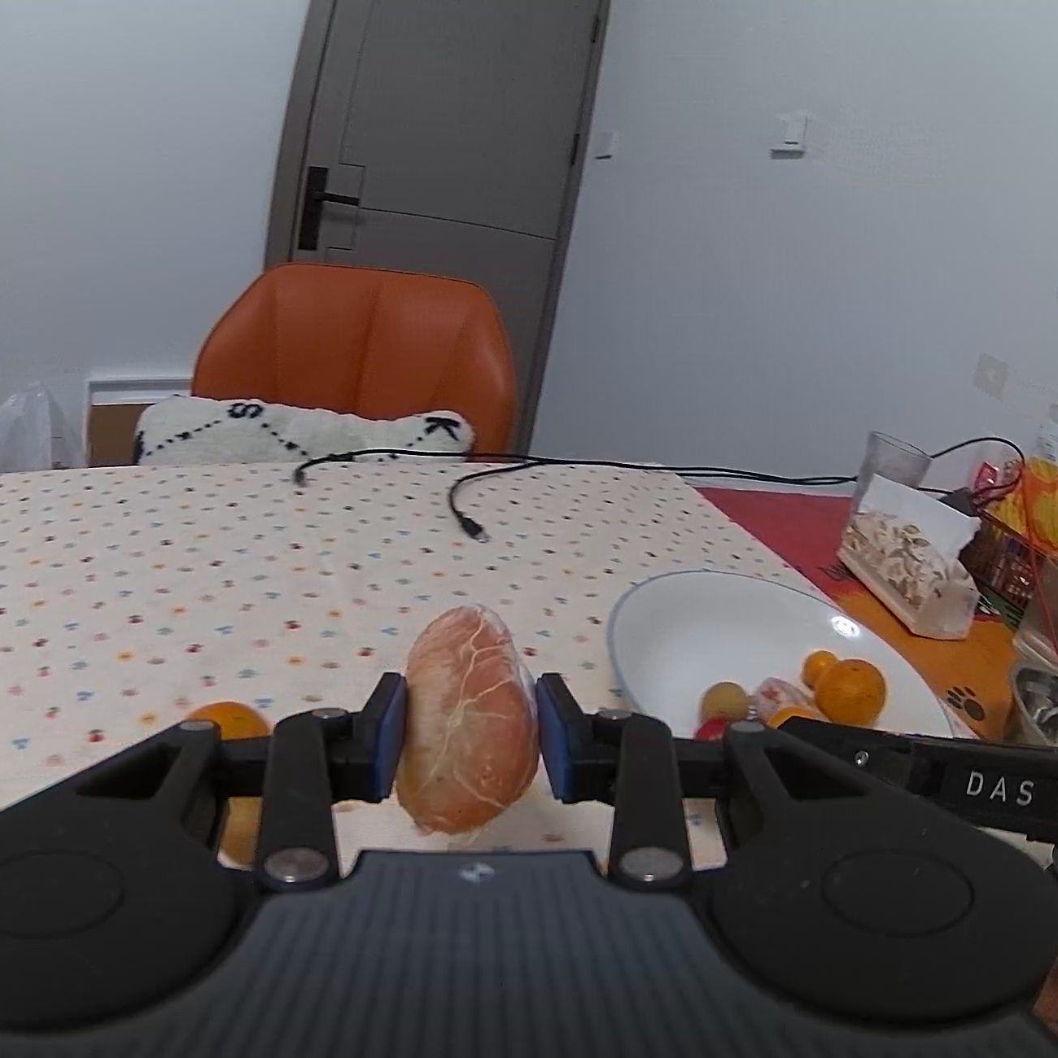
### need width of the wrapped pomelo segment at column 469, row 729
0.03 m

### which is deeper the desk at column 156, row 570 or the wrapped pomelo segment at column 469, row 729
the desk

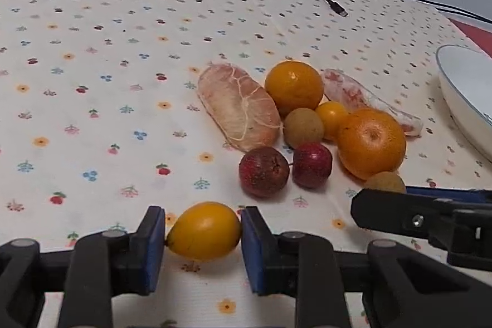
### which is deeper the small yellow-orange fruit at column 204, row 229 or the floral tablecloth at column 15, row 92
the floral tablecloth

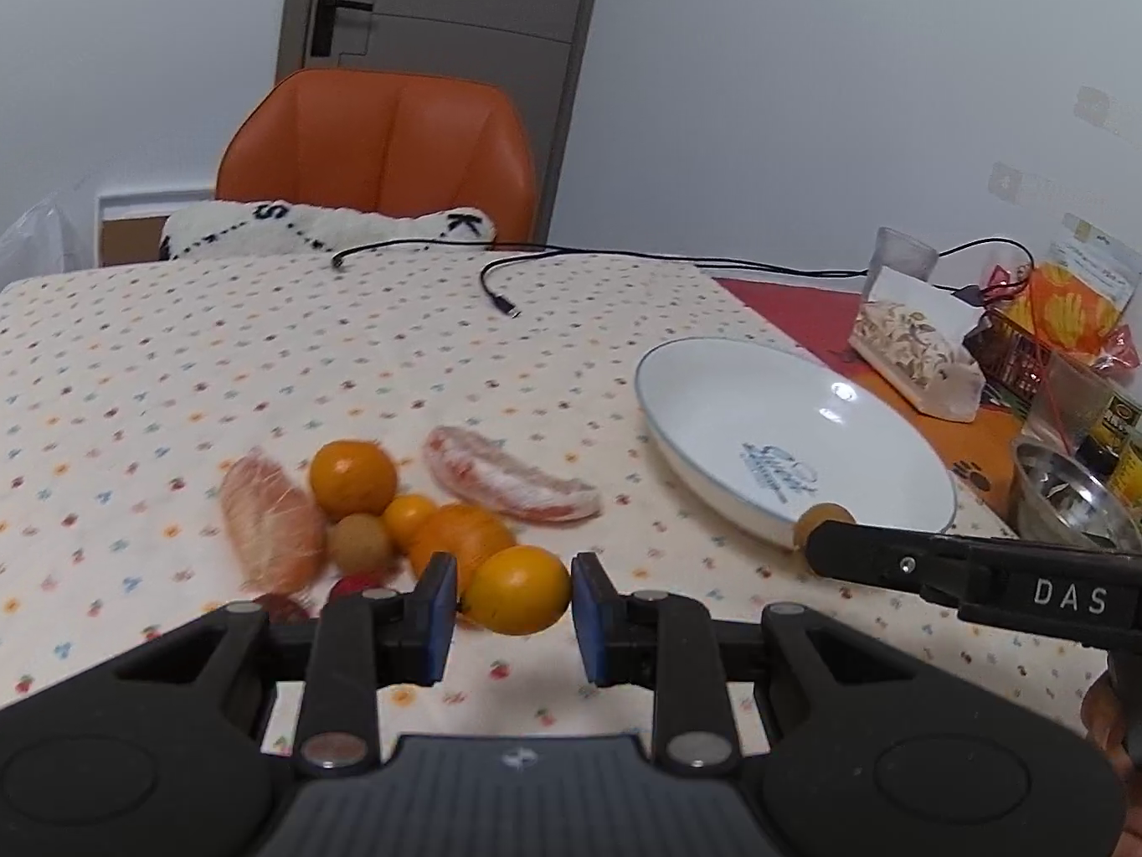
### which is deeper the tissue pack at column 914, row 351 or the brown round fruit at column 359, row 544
the tissue pack

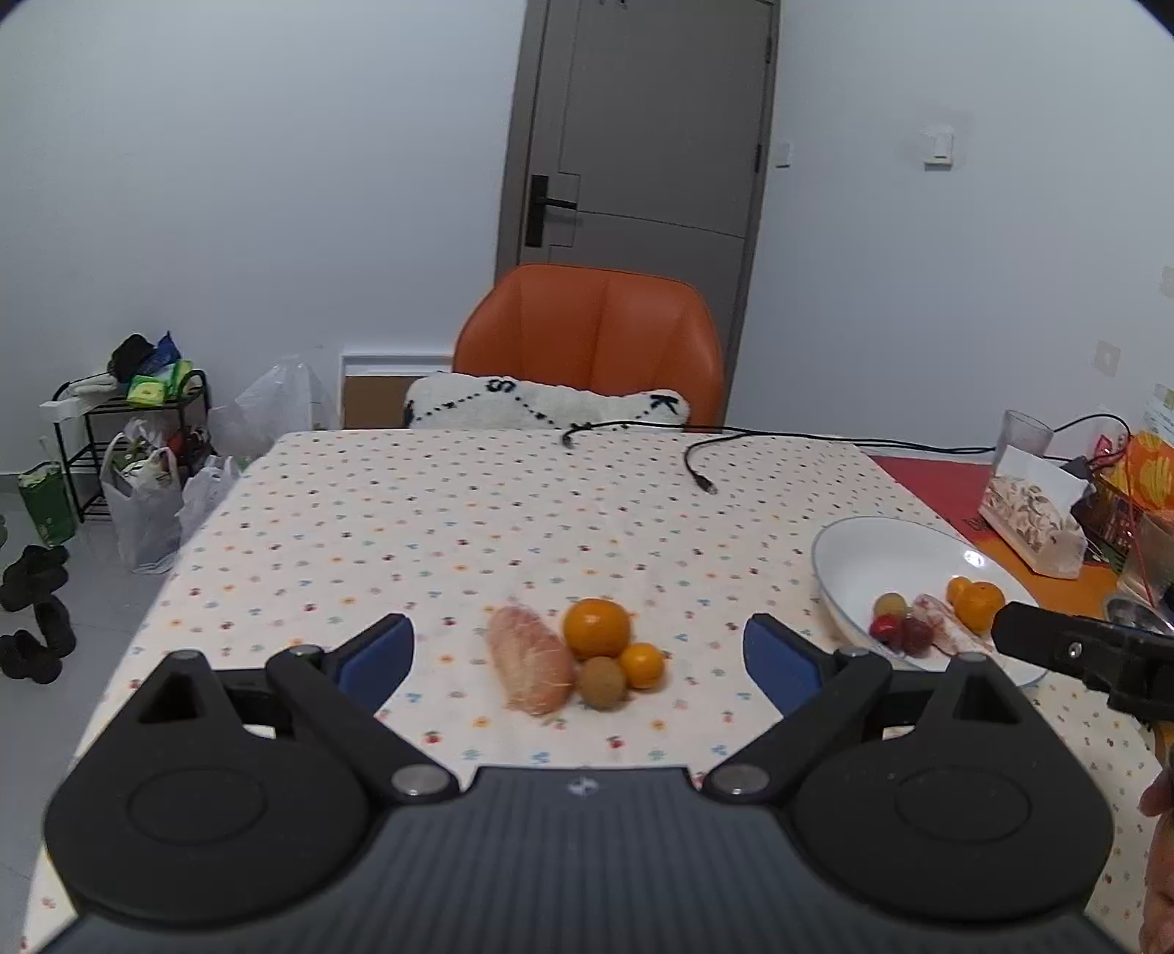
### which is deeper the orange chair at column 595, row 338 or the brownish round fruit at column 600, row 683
the orange chair

